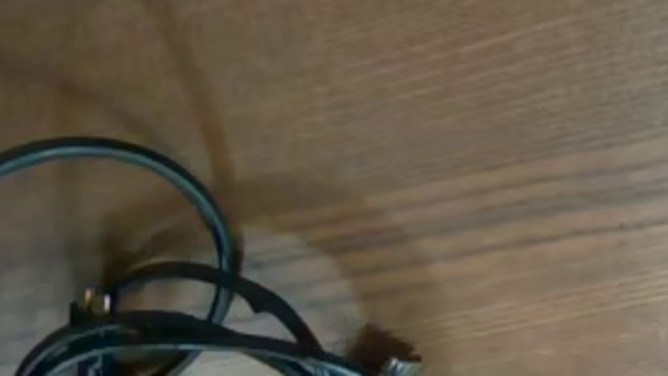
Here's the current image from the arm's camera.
how far away is point 130,247 from point 20,311
(Unit: centimeters) -> 5.6 centimeters
Which has the larger distance to the camera, point 20,311 or point 605,306? -> Point 20,311
Less than 10 centimeters from the camera: is that where point 142,79 is? (yes/no) -> No
What is the direct line distance between point 503,252 and point 605,306 (centimeters)? -> 3.9 centimeters
Which of point 130,247 or point 403,135 is the shorter distance from the camera? -> Point 403,135
Let me check the distance from point 403,135 to point 142,79. (Unit: centimeters) -> 8.1 centimeters
Is point 513,228 out past 54 centimeters from the camera? (yes/no) -> No
depth from camera for point 503,252
(Unit: centimeters) -> 25.0 centimeters
